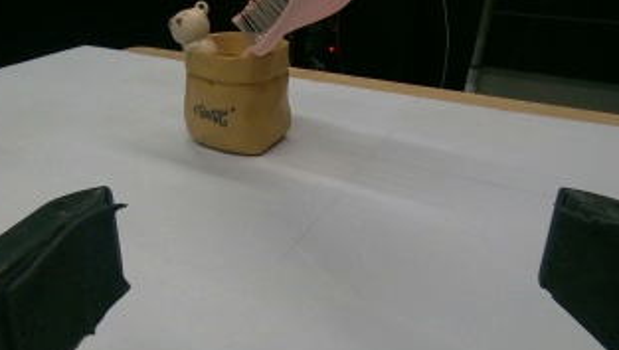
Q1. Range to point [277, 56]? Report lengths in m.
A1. Its depth is about 0.308 m.

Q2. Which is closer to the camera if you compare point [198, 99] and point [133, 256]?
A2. The closer one is point [133, 256].

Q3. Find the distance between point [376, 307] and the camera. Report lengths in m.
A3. Its depth is about 0.199 m.

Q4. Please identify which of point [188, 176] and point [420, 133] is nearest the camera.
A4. Point [188, 176] is nearer the lens.

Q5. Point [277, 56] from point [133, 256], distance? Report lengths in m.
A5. About 0.168 m, straight-line.

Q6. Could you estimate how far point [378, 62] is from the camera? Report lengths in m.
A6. About 1.907 m from the camera.

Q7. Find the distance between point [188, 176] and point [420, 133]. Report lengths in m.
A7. Best guess: 0.196 m.

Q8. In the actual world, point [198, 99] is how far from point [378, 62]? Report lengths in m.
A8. Close to 1.690 m.

